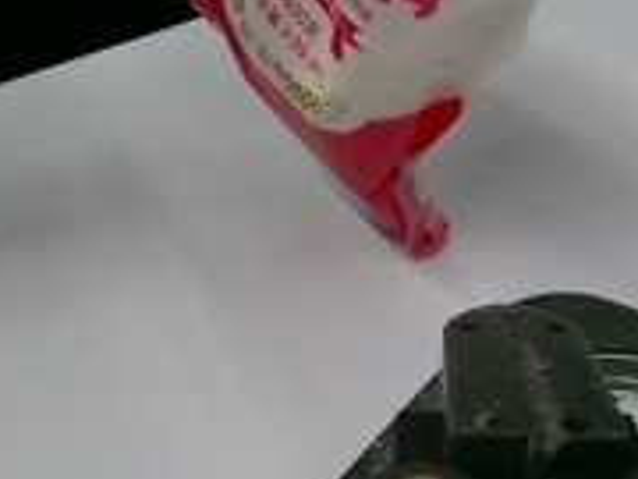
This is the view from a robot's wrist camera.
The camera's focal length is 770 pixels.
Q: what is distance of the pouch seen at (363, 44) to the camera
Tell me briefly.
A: The depth is 237 millimetres.
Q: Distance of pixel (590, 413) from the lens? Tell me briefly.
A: 77 millimetres.
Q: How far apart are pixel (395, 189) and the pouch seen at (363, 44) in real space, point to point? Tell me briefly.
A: Roughly 56 millimetres in a straight line.
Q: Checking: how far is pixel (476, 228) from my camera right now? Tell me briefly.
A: About 294 millimetres from the camera.
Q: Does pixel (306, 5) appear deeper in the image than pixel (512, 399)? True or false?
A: True.
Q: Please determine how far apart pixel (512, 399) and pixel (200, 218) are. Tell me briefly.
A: Somewhere around 272 millimetres.
